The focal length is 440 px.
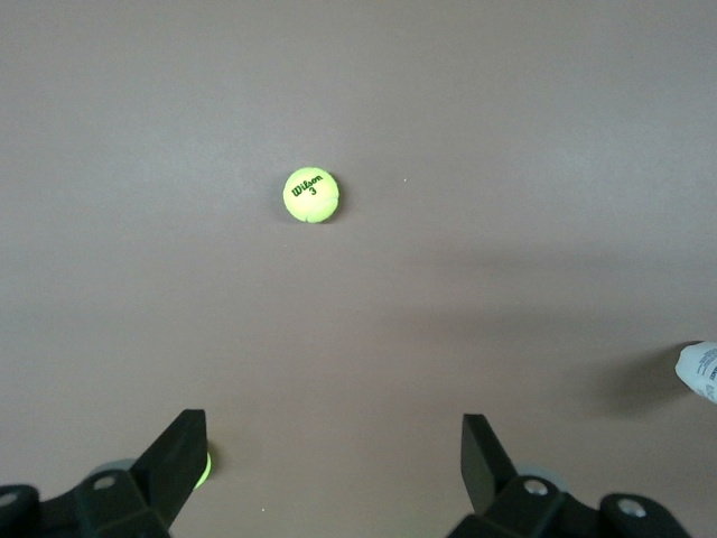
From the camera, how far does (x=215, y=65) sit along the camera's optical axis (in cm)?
55.7

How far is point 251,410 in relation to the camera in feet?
2.07

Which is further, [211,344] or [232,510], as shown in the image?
[232,510]

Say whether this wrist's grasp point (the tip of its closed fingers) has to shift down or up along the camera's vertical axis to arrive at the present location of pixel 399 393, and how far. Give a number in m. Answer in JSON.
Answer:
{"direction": "down", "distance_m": 0.110}

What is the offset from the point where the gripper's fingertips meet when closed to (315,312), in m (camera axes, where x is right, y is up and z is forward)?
(-0.055, 0.009, 0.441)

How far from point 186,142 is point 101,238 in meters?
0.18

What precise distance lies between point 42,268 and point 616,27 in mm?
829

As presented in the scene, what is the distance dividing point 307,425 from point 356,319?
0.17 metres

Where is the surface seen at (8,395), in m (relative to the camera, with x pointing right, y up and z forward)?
(-0.520, -0.178, 0.634)

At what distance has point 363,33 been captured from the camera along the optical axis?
21.56 inches

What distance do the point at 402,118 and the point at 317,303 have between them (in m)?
0.27

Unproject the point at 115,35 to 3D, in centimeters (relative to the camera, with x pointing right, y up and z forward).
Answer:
(-31.7, 30.7, 55.4)

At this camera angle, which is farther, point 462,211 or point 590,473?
point 590,473

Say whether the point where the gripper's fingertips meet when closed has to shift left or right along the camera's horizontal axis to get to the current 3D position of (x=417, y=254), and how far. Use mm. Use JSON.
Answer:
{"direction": "right", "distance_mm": 85}

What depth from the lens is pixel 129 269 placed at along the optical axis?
1.974 ft

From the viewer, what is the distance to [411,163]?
572 mm

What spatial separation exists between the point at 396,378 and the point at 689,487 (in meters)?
0.46

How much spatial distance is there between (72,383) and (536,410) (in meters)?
0.68

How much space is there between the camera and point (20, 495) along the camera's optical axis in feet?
0.32

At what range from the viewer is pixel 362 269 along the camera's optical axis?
59.5 cm

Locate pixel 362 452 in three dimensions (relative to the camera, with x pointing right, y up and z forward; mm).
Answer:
(1, -262, 636)

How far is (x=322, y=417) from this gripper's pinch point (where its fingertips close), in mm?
490

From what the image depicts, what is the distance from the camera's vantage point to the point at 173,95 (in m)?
0.56

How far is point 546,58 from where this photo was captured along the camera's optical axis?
54.8 centimetres

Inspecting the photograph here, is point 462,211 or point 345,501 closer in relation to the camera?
point 462,211
